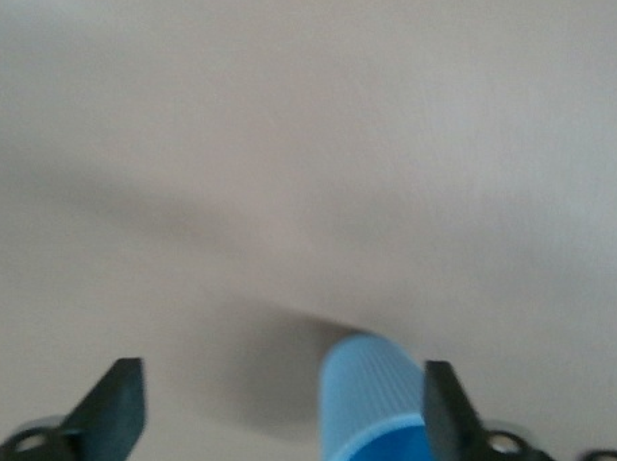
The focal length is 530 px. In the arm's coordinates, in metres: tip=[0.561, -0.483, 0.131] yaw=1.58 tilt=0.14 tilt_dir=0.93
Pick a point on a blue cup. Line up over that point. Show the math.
Blue cup: at (376, 456)
Spot straight below the gripper: (270, 268)
Offset right in the picture ≈ 0.043 m
Offset up in the picture ≈ -0.067 m
Picture right, in the arm's axes = (cos(yaw), sin(yaw)) = (cos(1.58), sin(1.58)) = (-0.009, 1.000)
Picture up, in the arm's axes = (-sin(yaw), cos(yaw)) = (-1.000, -0.009)
Move = offset right · picture right + offset up · picture up = 0.043 · (-0.009, 1.000) + (-0.067) · (-1.000, -0.009) = (0.067, 0.044) m
Goal = tip + move = (0.561, -0.483) + (0.067, 0.044) = (0.628, -0.439) m
Distance to move = √(0.067² + 0.044²) = 0.080 m
Already lined up (within 0.02 m)? 0.080 ≥ 0.02, so no
